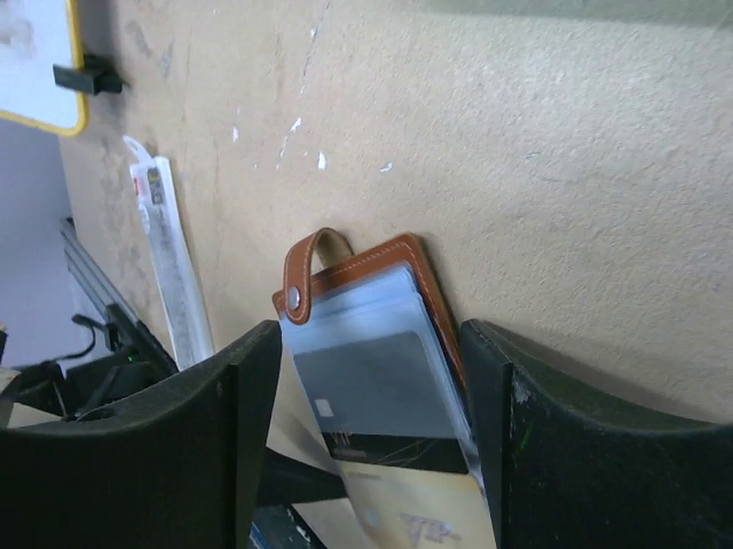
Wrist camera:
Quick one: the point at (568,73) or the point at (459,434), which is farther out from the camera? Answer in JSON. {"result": "point at (459,434)"}
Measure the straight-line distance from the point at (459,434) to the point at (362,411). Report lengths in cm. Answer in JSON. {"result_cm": 5}
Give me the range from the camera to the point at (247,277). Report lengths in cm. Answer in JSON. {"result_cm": 26}
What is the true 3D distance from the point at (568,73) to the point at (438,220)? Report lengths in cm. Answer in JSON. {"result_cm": 6}
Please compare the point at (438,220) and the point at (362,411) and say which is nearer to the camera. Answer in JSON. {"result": "point at (438,220)"}
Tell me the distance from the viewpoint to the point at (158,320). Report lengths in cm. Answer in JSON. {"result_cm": 41}
